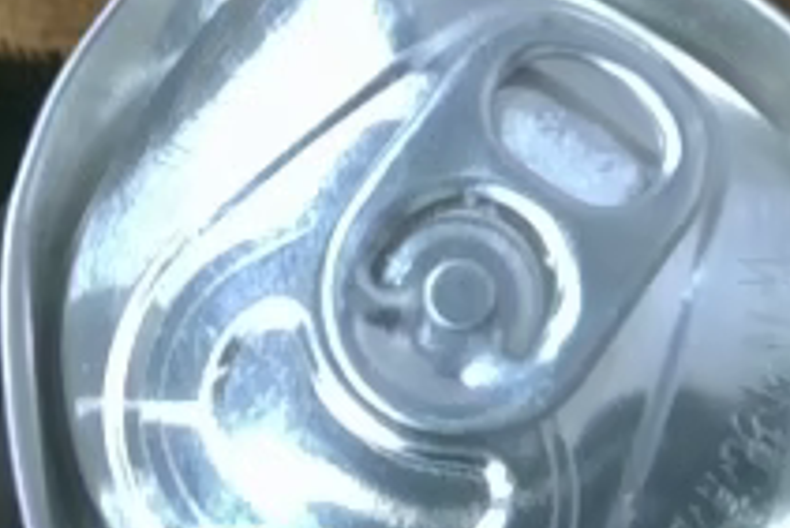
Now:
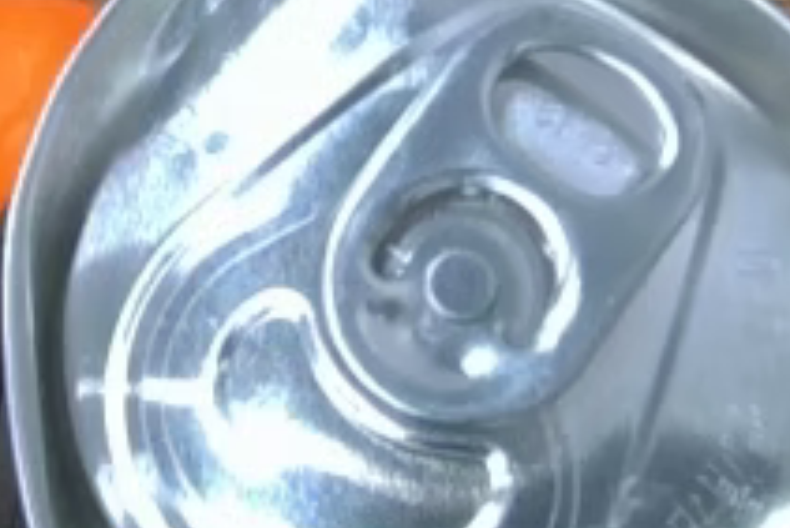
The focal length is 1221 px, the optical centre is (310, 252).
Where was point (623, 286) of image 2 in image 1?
moved
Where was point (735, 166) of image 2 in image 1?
moved
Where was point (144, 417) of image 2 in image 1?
moved
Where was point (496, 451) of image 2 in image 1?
moved
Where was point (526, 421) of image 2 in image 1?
moved
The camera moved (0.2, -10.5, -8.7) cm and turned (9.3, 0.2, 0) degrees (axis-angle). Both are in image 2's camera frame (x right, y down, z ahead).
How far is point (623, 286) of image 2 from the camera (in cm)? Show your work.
Same point in image 1: it moved, so can't triangulate
Depth by eye ≈ 8.9 cm
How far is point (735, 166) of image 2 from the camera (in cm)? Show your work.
Same point in image 1: it moved, so can't triangulate
Depth by eye ≈ 9.2 cm
